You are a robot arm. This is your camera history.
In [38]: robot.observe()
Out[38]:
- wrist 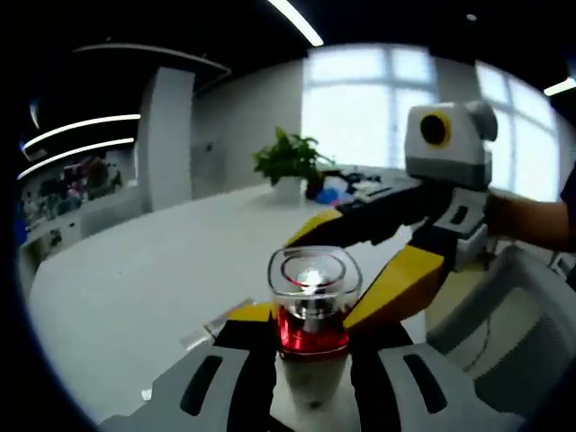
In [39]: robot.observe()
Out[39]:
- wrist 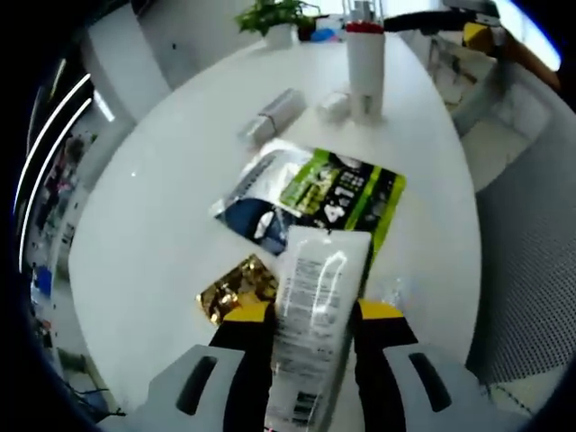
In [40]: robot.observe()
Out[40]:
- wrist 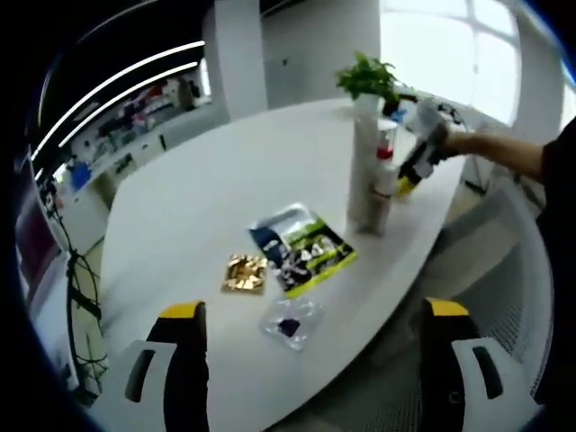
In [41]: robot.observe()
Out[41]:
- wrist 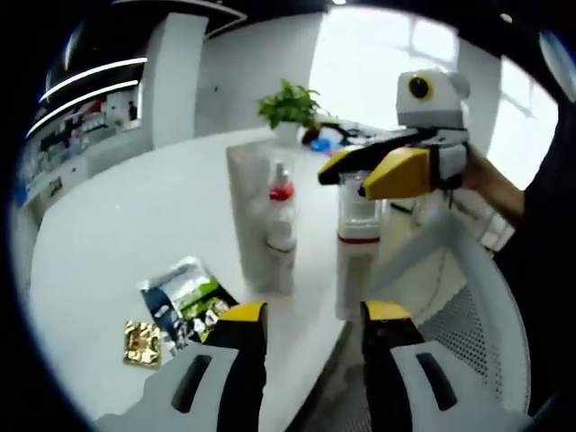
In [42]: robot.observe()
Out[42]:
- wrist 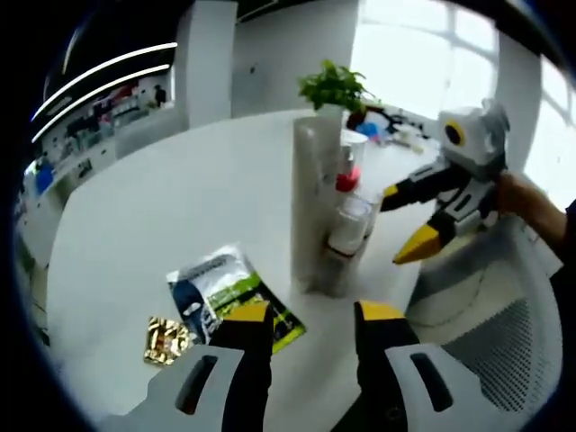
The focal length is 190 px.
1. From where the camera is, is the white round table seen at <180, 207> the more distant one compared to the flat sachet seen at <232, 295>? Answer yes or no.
Yes
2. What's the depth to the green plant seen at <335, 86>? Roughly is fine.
30 inches
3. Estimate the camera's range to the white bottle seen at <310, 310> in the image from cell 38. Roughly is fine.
3 inches
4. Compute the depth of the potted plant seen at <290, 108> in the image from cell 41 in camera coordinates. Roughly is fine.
32 inches
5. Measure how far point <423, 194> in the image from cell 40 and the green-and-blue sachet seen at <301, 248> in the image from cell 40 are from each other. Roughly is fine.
12 inches
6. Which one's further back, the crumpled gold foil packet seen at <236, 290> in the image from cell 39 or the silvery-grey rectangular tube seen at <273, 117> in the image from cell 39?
The silvery-grey rectangular tube
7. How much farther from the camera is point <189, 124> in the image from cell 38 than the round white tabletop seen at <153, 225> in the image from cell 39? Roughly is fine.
75 inches
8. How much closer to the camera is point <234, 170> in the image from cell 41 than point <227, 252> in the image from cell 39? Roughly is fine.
1 inch
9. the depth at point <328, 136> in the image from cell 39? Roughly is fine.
8 inches
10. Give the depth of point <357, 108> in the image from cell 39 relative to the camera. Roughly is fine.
7 inches
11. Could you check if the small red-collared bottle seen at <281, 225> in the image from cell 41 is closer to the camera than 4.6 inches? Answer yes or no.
No
